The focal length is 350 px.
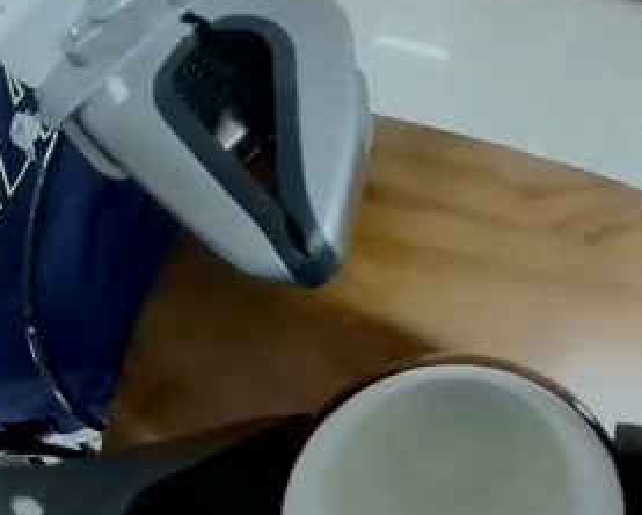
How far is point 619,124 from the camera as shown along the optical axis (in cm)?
85.5

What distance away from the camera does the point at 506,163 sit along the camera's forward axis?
17.2 cm

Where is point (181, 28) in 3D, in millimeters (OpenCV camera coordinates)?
(-58, -83, 124)

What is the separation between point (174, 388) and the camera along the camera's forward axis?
19.6cm

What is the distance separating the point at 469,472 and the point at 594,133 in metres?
1.26

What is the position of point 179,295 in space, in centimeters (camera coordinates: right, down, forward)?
(-8.2, 2.1, 21.1)

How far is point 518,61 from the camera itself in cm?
104.6

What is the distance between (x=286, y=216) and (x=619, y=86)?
1472 millimetres

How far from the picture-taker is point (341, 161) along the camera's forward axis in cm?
9.4

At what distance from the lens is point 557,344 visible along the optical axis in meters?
0.14

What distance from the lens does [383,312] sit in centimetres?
17.1

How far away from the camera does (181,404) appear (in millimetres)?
192

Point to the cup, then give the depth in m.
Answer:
(455, 472), 0.083 m

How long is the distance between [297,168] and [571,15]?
170.9cm

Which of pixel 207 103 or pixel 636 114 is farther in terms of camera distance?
pixel 636 114

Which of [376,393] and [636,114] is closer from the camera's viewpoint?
[376,393]

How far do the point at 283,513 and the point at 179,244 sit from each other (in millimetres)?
169

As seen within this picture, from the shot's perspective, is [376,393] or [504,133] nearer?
[376,393]
